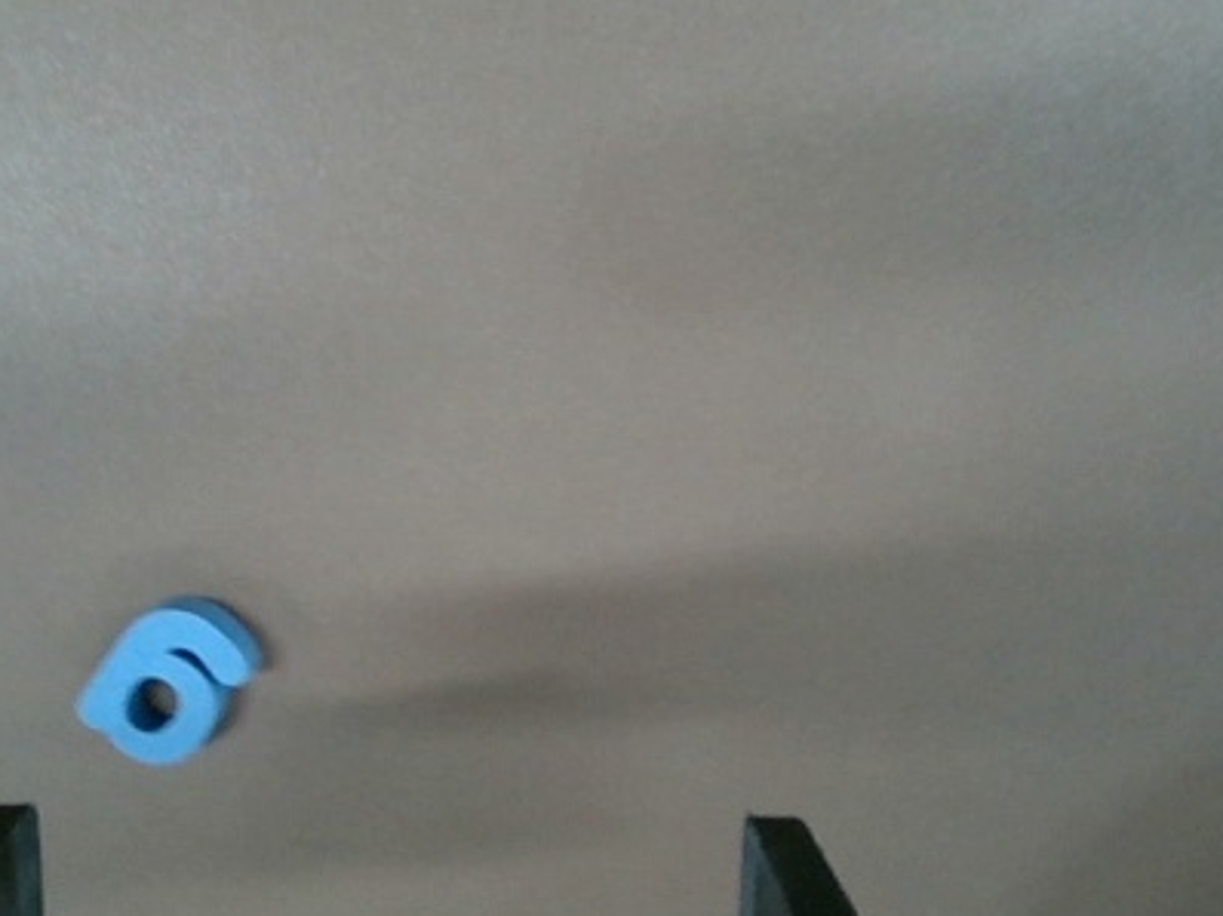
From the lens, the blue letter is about 23.1cm away.
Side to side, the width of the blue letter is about 2.5cm.
